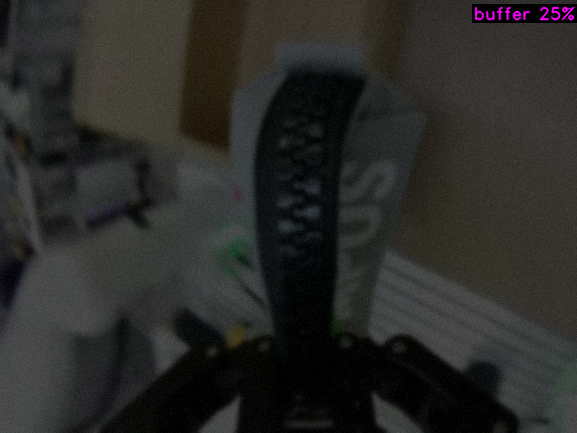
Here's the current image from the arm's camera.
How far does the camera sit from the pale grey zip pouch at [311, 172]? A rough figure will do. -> 9 cm
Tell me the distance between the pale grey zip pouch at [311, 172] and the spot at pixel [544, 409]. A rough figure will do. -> 64 cm
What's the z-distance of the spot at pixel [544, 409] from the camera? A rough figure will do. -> 38 cm
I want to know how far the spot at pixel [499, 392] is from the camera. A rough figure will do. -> 44 cm
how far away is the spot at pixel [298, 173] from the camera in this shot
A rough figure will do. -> 8 cm
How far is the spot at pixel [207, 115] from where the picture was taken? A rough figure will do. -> 36 cm
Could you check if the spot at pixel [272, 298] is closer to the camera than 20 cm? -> yes
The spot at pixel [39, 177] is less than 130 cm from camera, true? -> no
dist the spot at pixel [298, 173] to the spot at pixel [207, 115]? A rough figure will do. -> 31 cm
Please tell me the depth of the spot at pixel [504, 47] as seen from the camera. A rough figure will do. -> 21 cm
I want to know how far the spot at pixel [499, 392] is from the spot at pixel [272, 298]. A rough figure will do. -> 58 cm
